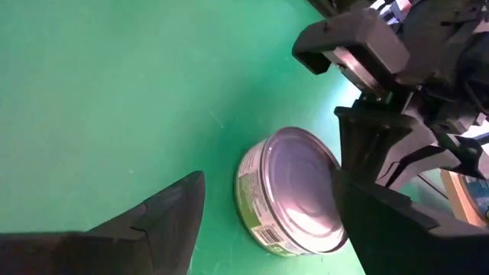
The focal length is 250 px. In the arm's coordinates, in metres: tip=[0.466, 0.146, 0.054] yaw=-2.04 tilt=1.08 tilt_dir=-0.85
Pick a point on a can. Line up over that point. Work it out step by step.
Can: pixel (289, 165)
Where the gripper would land: (211, 212)
Offset right in the image ≈ 0.032 m
Offset up in the image ≈ 0.026 m
Image right, in the arm's axes = (cos(yaw), sin(yaw)) = (cos(-2.04), sin(-2.04)) = (-0.452, -0.892)
Image up, in the arm's axes = (-sin(yaw), cos(yaw)) = (0.892, -0.452)
Move = offset right × image right + offset up × image up = 0.032 × (-0.452, -0.892) + 0.026 × (0.892, -0.452) = (0.009, -0.040) m
Goal = tip + move = (0.466, 0.146) + (0.009, -0.040) = (0.475, 0.106) m
Distance to move = √(0.009² + (-0.040)²) = 0.041 m
Lined up already (within 0.02 m)? 0.041 ≥ 0.02, so no
